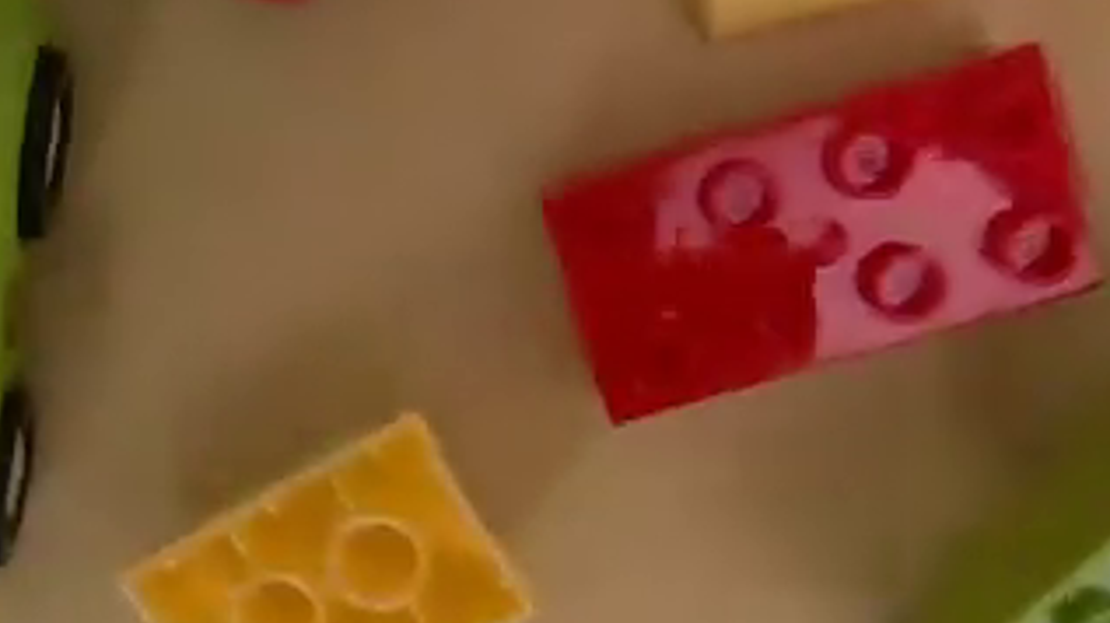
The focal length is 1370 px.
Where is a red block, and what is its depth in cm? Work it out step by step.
Pixel: (894, 215)
Endpoints: (571, 307), (1072, 163)
Apparent span = √((1072 - 571)² + (307 - 163)²) = 521 px
True span ≈ 6.5 cm
Distance = focal length · true span / apparent span = 1370 · 6.5 / 521 = 17.1 cm
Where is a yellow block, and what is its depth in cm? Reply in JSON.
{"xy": [313, 600], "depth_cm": 19.0}
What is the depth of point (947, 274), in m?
0.17
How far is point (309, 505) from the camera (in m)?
0.19
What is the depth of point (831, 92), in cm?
19.0
